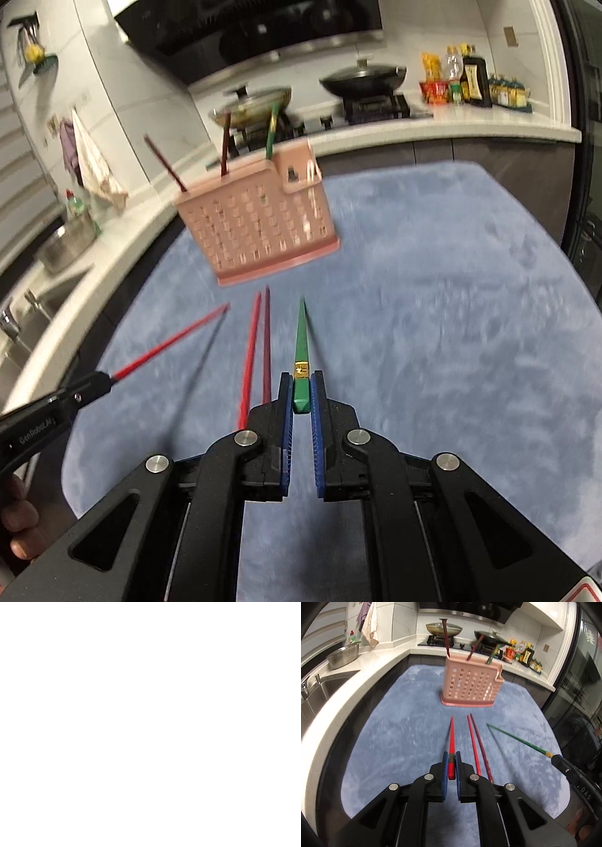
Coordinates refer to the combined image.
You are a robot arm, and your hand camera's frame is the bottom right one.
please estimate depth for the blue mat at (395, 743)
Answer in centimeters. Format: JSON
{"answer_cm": 24.4}
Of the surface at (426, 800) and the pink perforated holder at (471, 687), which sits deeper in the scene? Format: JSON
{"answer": "pink perforated holder at (471, 687)"}
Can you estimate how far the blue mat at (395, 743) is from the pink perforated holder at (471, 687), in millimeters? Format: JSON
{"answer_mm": 253}
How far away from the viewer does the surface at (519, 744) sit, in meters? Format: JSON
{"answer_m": 0.300}
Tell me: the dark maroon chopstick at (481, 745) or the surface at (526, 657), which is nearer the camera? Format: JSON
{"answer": "dark maroon chopstick at (481, 745)"}
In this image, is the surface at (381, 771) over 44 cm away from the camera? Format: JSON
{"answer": false}
